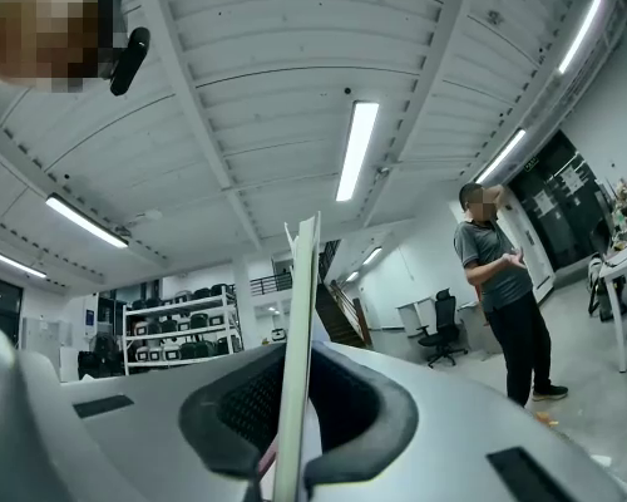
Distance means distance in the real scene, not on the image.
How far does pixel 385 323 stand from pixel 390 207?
12.270ft

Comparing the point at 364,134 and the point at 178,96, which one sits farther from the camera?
the point at 364,134

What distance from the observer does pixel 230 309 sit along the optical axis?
2.736m

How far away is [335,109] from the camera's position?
5.091 ft

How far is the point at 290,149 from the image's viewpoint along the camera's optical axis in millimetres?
1877

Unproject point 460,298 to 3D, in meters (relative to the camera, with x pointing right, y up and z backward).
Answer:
(2.603, -0.833, -2.841)

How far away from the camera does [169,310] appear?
2.629 metres

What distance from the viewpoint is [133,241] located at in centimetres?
229.2

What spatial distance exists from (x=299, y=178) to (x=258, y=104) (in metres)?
0.938

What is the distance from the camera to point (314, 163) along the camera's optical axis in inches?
84.30

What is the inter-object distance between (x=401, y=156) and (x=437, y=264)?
7.544 ft

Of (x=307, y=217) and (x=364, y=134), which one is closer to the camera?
(x=364, y=134)

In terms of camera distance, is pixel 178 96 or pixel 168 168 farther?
pixel 168 168

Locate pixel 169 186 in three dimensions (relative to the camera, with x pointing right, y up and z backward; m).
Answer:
(-1.639, 0.740, -1.779)

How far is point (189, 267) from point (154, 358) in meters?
1.725

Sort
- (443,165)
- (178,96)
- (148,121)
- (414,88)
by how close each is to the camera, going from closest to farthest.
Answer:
(178,96) → (148,121) → (414,88) → (443,165)

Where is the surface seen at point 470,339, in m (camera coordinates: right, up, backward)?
(2.437, -1.367, -2.311)

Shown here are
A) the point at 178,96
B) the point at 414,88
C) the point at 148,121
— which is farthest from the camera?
the point at 414,88

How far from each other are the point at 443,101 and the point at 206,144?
8.336 ft

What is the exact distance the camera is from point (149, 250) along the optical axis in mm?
2690

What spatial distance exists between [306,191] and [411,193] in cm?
207.2

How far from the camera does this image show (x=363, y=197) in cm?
306.1

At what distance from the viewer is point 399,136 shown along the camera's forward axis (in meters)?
1.923
